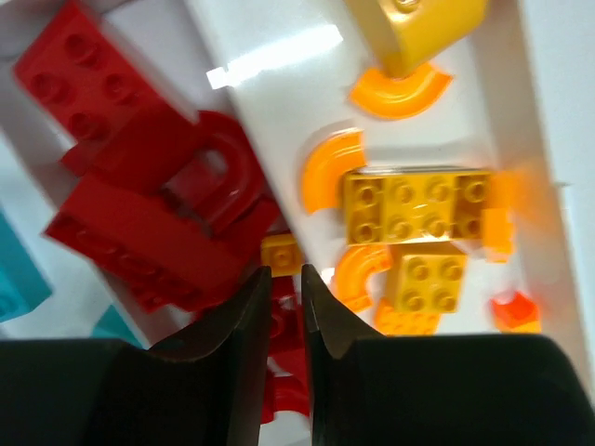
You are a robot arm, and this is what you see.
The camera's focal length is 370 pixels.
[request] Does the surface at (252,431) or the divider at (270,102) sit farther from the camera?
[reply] The divider at (270,102) lies farther out.
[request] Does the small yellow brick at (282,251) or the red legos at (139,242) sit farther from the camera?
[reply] The small yellow brick lies farther out.
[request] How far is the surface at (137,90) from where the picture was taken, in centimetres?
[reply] Looks like 11.6 centimetres.
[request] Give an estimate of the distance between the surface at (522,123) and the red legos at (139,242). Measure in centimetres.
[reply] It's about 15.4 centimetres.
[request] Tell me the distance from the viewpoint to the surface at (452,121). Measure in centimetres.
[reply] 16.7 centimetres from the camera.
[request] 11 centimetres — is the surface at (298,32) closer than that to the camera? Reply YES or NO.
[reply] NO
